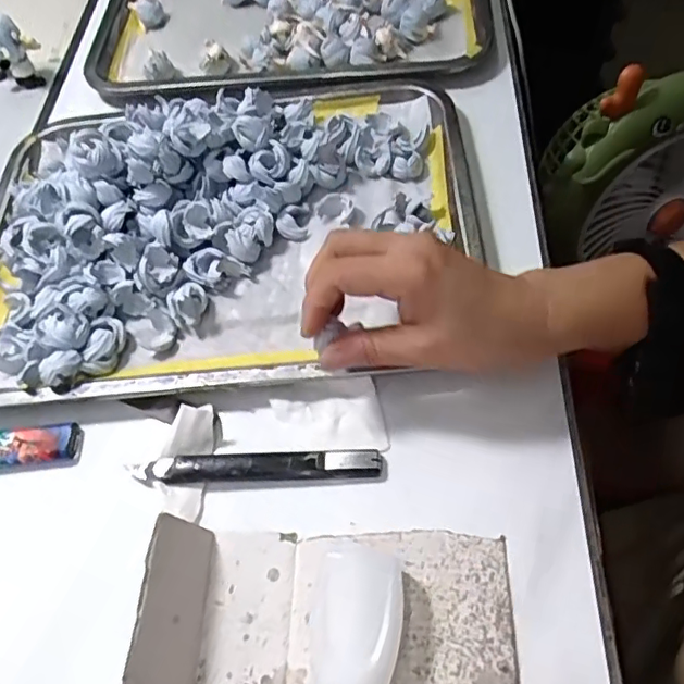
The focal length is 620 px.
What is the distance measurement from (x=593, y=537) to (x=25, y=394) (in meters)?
0.327

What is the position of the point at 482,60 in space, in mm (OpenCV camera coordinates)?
(103, -207, 447)

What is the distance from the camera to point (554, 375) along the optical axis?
343 millimetres

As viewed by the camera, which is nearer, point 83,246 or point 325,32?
point 83,246

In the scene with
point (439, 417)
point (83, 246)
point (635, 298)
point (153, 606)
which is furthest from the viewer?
point (83, 246)

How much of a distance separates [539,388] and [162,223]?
25.9cm

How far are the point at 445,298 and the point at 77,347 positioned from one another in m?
0.223

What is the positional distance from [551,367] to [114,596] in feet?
0.858

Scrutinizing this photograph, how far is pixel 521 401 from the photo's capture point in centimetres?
34.9

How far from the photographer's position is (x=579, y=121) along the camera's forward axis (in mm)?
500

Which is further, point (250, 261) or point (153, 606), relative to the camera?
point (250, 261)

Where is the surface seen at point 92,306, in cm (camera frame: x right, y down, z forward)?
(-15.3, -2.2, 39.6)

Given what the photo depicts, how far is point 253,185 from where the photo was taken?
0.426 metres

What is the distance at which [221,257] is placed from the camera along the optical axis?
408mm

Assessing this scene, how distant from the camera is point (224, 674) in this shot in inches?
11.74

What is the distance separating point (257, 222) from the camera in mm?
413

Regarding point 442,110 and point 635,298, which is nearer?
point 635,298

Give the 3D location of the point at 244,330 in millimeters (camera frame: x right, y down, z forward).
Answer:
(-61, -8, 399)

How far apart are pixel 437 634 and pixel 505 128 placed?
33.8cm

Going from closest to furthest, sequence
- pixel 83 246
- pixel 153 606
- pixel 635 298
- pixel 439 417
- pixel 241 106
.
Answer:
pixel 153 606 → pixel 635 298 → pixel 439 417 → pixel 83 246 → pixel 241 106

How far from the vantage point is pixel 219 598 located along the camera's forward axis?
12.43 inches

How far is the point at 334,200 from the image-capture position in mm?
425

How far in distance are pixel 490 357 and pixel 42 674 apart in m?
0.270
